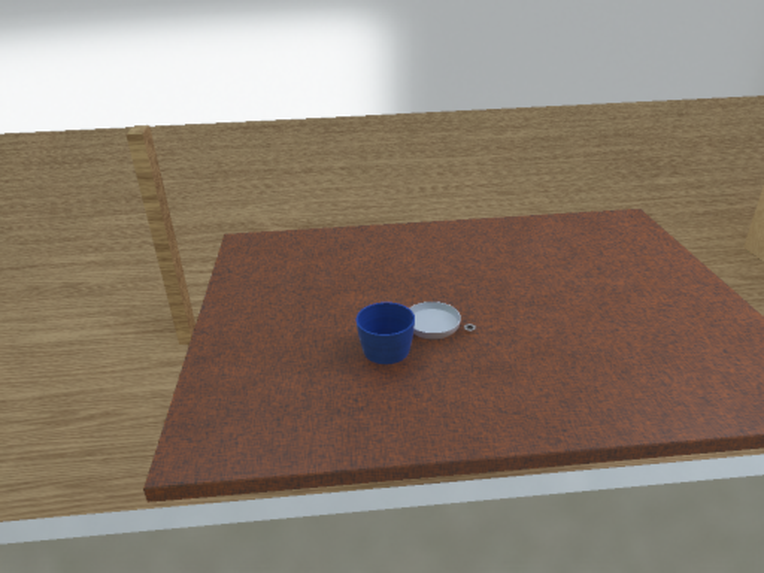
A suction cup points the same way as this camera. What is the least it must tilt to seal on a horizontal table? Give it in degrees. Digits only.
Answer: 59
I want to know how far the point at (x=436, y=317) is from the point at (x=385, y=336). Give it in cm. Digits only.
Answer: 18.2
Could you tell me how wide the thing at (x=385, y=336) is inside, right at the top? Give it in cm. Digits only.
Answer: 9.4
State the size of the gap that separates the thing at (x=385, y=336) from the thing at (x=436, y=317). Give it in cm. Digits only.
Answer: 1.8
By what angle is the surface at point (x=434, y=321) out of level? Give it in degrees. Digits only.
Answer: 0
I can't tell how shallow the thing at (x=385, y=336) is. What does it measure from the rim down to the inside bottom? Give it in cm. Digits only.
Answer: 6.3
